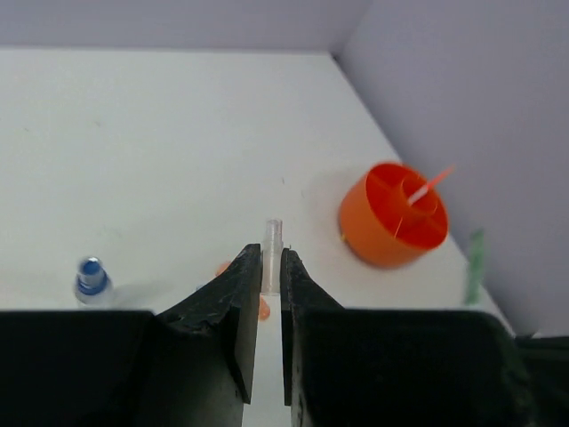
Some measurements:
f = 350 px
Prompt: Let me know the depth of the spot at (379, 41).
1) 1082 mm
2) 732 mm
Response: 2

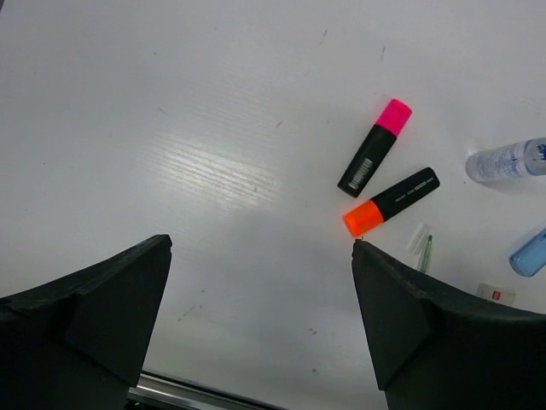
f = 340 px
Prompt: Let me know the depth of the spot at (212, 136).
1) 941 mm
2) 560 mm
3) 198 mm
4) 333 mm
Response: 4

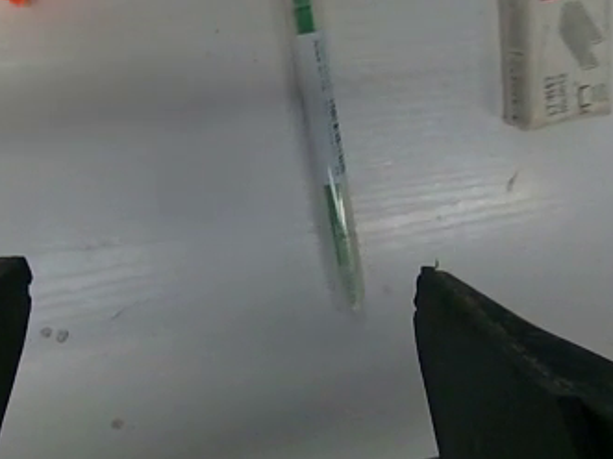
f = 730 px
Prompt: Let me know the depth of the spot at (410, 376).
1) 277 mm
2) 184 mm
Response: 1

